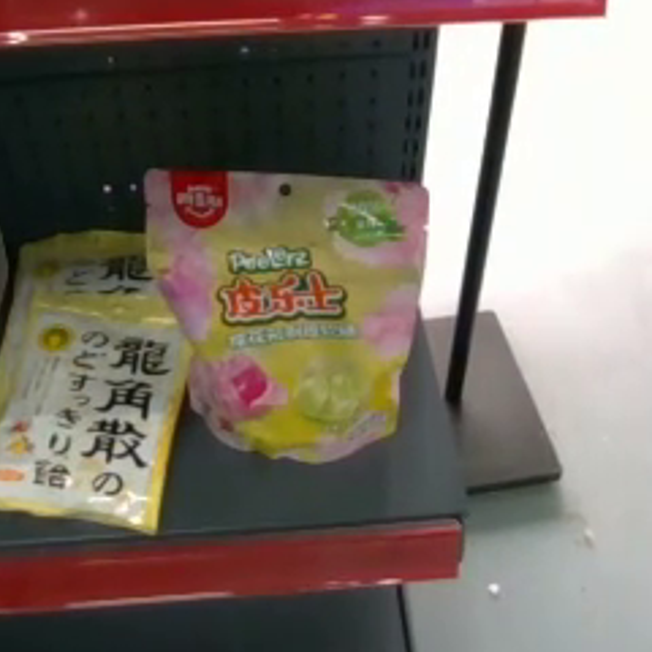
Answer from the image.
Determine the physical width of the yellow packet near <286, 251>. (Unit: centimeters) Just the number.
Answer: 15.2
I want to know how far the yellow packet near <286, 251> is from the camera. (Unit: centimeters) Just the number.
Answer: 54.5
